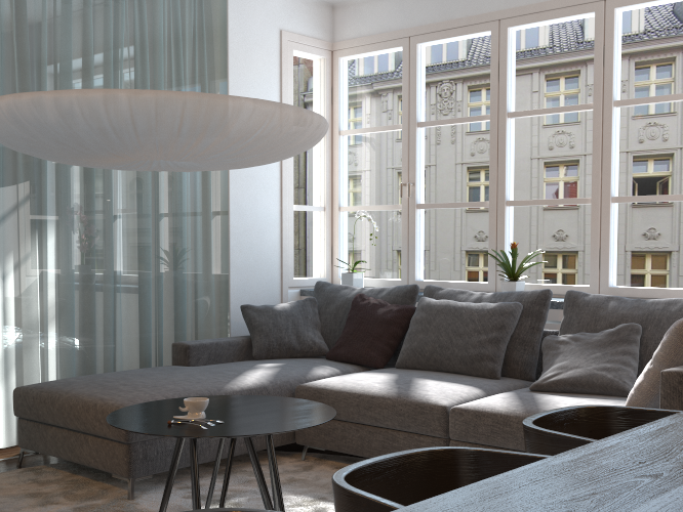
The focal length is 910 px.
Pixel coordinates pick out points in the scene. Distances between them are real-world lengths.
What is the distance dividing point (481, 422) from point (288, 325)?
73.7 inches

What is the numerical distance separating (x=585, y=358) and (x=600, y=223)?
1.22m

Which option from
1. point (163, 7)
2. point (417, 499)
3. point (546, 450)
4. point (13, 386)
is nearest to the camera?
point (417, 499)

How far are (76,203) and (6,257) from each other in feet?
1.63

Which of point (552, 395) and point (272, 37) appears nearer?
point (552, 395)

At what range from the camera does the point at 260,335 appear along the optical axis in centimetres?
535

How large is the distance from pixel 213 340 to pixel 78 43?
5.85ft

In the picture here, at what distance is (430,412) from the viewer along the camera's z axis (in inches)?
157

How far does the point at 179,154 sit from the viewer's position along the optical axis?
3.60 m

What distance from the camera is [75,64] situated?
197 inches

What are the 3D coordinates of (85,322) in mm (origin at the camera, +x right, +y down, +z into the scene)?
(-1404, 367, 5029)

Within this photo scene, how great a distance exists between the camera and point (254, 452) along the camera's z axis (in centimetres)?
326

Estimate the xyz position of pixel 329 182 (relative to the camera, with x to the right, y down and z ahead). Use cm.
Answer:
(-8, -51, 645)

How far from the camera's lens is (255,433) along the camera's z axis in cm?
301

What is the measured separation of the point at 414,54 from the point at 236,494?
3237mm

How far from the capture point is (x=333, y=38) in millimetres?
6460

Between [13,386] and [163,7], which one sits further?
[163,7]

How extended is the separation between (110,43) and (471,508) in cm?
431

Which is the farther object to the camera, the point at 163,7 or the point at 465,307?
the point at 163,7

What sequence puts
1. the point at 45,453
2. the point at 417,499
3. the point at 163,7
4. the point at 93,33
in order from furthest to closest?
the point at 163,7, the point at 93,33, the point at 45,453, the point at 417,499

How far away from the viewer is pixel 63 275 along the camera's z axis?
16.2ft

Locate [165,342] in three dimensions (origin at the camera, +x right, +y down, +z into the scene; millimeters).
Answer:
(-1045, 519, 5423)

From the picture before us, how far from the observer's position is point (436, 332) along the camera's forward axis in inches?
190
